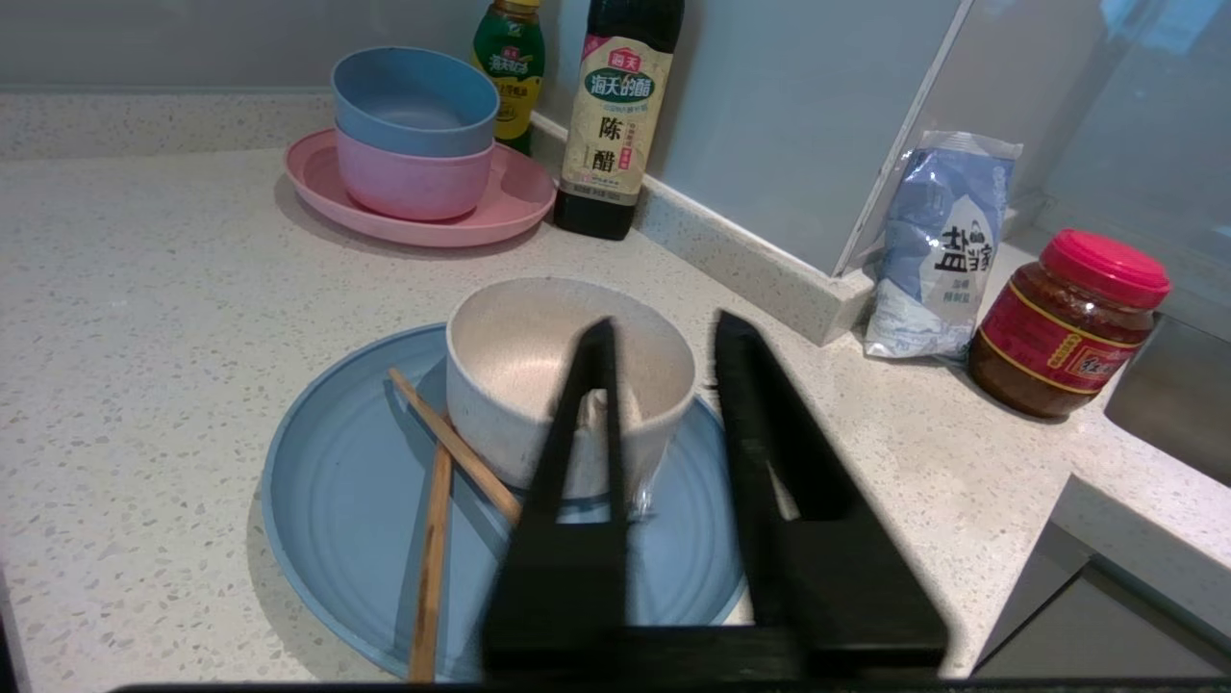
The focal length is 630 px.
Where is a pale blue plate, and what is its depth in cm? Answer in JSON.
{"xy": [346, 521], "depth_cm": 24.3}
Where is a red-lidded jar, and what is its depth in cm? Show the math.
Location: (1067, 322)
Edge pixels: (1015, 409), (1119, 243)
Apparent size = √((1119 - 1015)² + (409 - 243)²) = 196 px
Physical size ≈ 12.5 cm
Depth = focal length · physical size / apparent size = 630 · 12.5 / 196 = 40.2 cm
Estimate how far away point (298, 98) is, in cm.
54.3
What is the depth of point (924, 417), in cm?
40.6
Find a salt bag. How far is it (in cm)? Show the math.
Location: (938, 251)
Edge pixels: (914, 358), (965, 131)
Apparent size = √((965 - 914)² + (358 - 131)²) = 233 px
Physical size ≈ 16.1 cm
Depth = focal length · physical size / apparent size = 630 · 16.1 / 233 = 43.5 cm
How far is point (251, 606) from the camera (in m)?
0.21
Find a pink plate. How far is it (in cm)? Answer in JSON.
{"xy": [500, 206], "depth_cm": 50.9}
